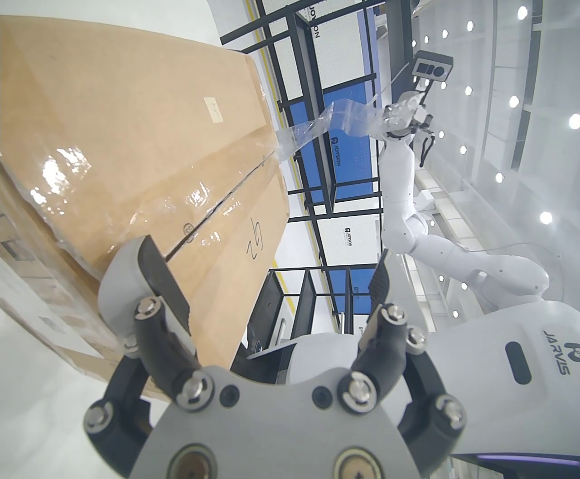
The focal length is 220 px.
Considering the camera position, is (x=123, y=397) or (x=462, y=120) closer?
(x=123, y=397)

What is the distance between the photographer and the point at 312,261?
3504 millimetres

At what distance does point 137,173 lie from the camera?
115 millimetres

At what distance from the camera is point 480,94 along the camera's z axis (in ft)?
11.430

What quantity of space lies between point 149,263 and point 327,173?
103.9 cm

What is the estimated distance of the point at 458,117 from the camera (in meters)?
4.096

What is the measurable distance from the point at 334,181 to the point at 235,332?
1206 mm

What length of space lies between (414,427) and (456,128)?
6016 mm

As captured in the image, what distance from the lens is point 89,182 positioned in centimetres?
9.2

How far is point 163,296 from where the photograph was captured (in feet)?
0.289

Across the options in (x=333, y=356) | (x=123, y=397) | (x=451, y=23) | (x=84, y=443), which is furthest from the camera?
(x=451, y=23)

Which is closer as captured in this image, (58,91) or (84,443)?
(58,91)

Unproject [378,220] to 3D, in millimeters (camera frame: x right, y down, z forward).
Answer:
(1541, -347, 3293)

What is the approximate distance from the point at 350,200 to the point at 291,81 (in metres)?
1.762

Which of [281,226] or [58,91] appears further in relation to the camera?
[281,226]

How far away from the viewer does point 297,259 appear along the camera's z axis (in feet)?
9.558

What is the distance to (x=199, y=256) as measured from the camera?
0.158 m

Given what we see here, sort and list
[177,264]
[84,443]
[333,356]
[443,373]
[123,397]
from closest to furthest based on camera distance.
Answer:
[123,397] → [177,264] → [84,443] → [443,373] → [333,356]

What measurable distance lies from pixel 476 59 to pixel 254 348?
5.637 metres

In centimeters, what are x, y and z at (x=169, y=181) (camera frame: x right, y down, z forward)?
(-6.8, -3.9, 13.5)

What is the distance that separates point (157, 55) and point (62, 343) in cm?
22.0

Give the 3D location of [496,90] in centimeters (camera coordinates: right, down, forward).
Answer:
(360.3, -251.9, 318.3)

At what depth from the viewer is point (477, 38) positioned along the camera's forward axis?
3.184 meters
